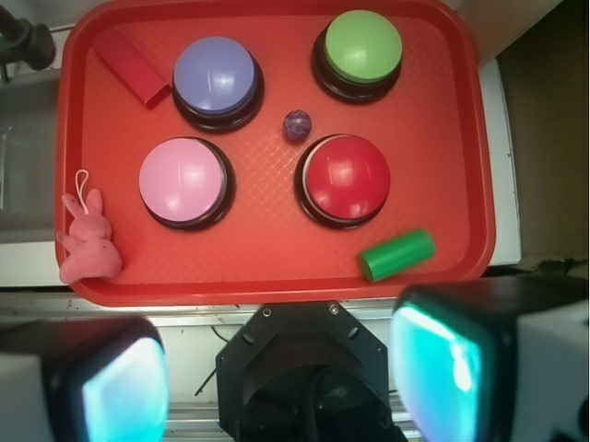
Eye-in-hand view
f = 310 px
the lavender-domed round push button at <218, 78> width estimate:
7.8 centimeters
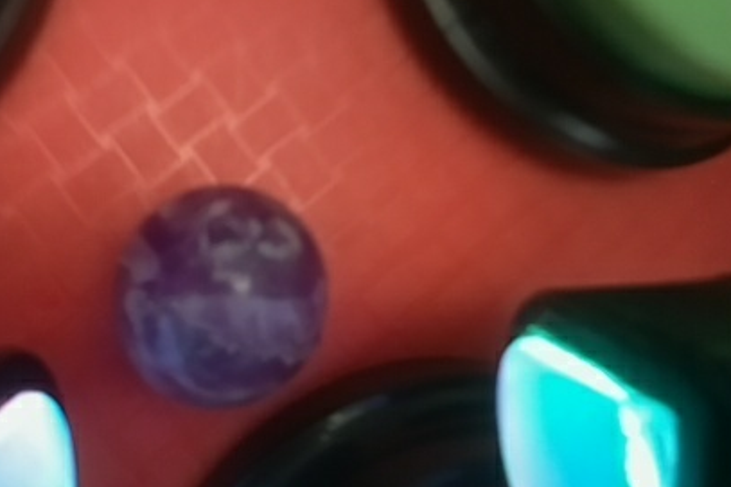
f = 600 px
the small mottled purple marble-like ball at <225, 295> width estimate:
2.3 centimeters
